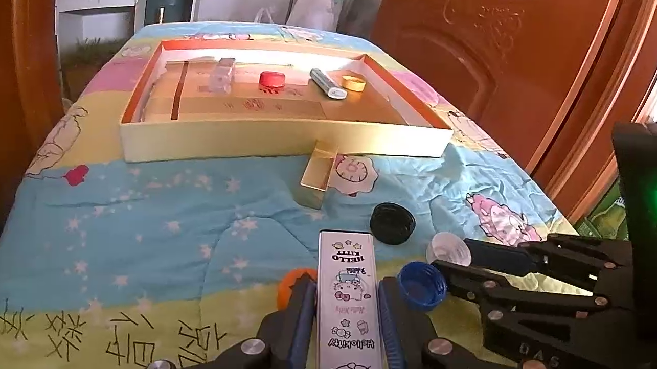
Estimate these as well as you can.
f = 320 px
Operator: Which way, right or left, should you tell someone standing behind the camera and facing the same way to turn so the white cap @ (446, 246) is straight ahead?
A) right
B) left
Robot: A
Operator: If the white cap @ (446, 246) were pushed sideways toward the image's nearest edge, would it go right or left?
A) right
B) left
Robot: A
